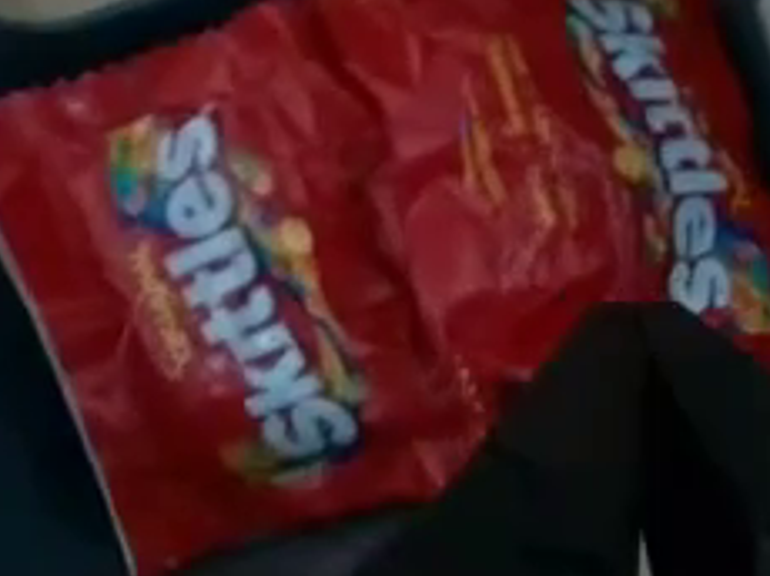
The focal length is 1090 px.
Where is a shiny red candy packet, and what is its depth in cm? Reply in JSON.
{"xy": [165, 172], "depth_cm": 16.7}
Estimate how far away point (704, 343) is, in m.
0.093
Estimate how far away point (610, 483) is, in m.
0.069
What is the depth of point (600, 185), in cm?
16.3
